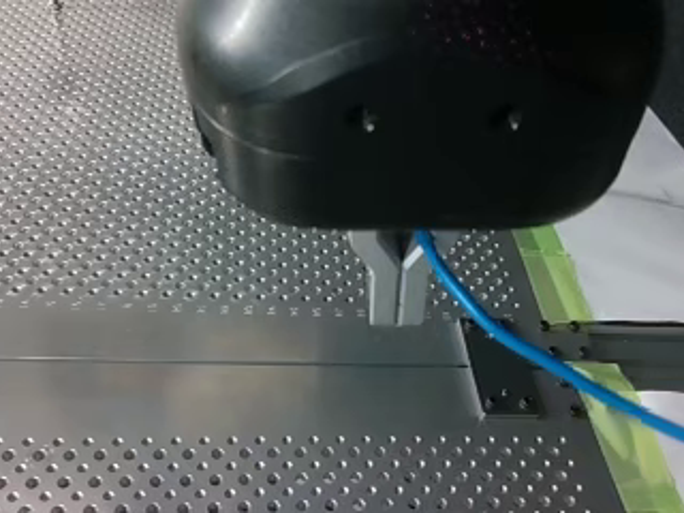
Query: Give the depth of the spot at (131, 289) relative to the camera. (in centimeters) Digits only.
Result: 55.9
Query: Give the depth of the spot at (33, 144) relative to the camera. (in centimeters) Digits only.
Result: 67.1
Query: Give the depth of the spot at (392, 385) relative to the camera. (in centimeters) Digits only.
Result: 52.7
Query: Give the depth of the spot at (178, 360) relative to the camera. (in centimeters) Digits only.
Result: 51.6
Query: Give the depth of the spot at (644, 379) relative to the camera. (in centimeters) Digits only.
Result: 57.7
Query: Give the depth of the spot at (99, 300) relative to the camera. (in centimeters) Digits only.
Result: 54.5
